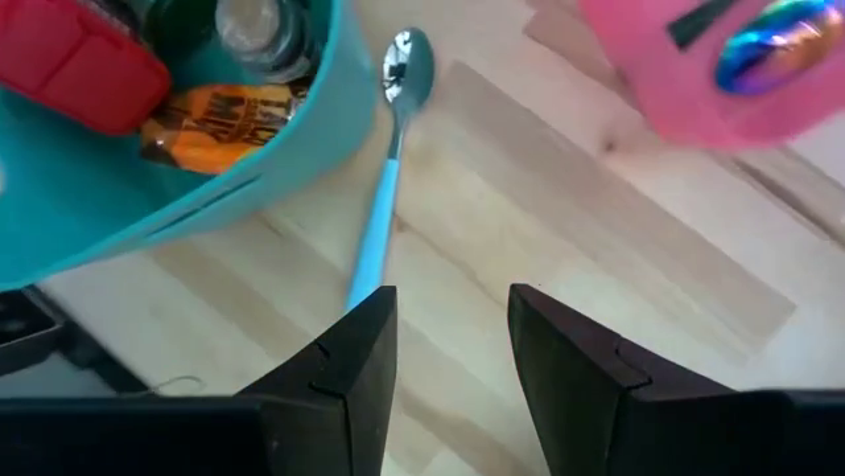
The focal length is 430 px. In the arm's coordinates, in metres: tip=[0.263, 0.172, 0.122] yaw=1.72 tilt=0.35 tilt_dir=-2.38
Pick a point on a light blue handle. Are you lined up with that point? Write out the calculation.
Light blue handle: pixel (367, 277)
Going straight down, the gripper lands at: (490, 252)
Error right in the image ≈ -0.066 m
Error up in the image ≈ -0.014 m
Image right, in the arm's axes = (cos(yaw), sin(yaw)) = (cos(1.72), sin(1.72)) = (-0.149, 0.989)
Image up, in the arm's axes = (-sin(yaw), cos(yaw)) = (-0.989, -0.149)
Move = error right × image right + error up × image up = -0.066 × (-0.149, 0.989) + (-0.014) × (-0.989, -0.149) = (0.024, -0.063) m
Goal = tip + move = (0.263, 0.172) + (0.024, -0.063) = (0.287, 0.109) m
Distance to move = √(0.024² + (-0.063)²) = 0.067 m
Lined up (within 0.02 m)? 0.067 ≥ 0.02, so no
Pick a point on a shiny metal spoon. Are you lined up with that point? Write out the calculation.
Shiny metal spoon: pixel (409, 58)
Going straight down, the gripper lands at: (490, 252)
Error right in the image ≈ -0.045 m
Error up in the image ≈ 0.107 m
Image right, in the arm's axes = (cos(yaw), sin(yaw)) = (cos(1.72), sin(1.72)) = (-0.149, 0.989)
Image up, in the arm's axes = (-sin(yaw), cos(yaw)) = (-0.989, -0.149)
Move = error right × image right + error up × image up = -0.045 × (-0.149, 0.989) + 0.107 × (-0.989, -0.149) = (-0.099, -0.060) m
Goal = tip + move = (0.263, 0.172) + (-0.099, -0.060) = (0.164, 0.112) m
Distance to move = √((-0.099)² + (-0.060)²) = 0.116 m
Lined up (within 0.02 m)? 0.116 ≥ 0.02, so no
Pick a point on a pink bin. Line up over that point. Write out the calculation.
Pink bin: pixel (720, 113)
Going straight down, the gripper lands at: (490, 252)
Error right in the image ≈ 0.097 m
Error up in the image ≈ 0.064 m
Image right, in the arm's axes = (cos(yaw), sin(yaw)) = (cos(1.72), sin(1.72)) = (-0.149, 0.989)
Image up, in the arm's axes = (-sin(yaw), cos(yaw)) = (-0.989, -0.149)
Move = error right × image right + error up × image up = 0.097 × (-0.149, 0.989) + 0.064 × (-0.989, -0.149) = (-0.078, 0.086) m
Goal = tip + move = (0.263, 0.172) + (-0.078, 0.086) = (0.185, 0.258) m
Distance to move = √((-0.078)² + 0.086²) = 0.116 m
Lined up to begin with (within 0.02 m)? 0.116 ≥ 0.02, so no
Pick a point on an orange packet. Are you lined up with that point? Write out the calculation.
Orange packet: pixel (218, 120)
Going straight down, the gripper lands at: (490, 252)
Error right in the image ≈ -0.140 m
Error up in the image ≈ 0.070 m
Image right, in the arm's axes = (cos(yaw), sin(yaw)) = (cos(1.72), sin(1.72)) = (-0.149, 0.989)
Image up, in the arm's axes = (-sin(yaw), cos(yaw)) = (-0.989, -0.149)
Move = error right × image right + error up × image up = -0.140 × (-0.149, 0.989) + 0.070 × (-0.989, -0.149) = (-0.048, -0.149) m
Goal = tip + move = (0.263, 0.172) + (-0.048, -0.149) = (0.215, 0.023) m
Distance to move = √((-0.048)² + (-0.149)²) = 0.157 m
Lined up (within 0.02 m)? 0.157 ≥ 0.02, so no
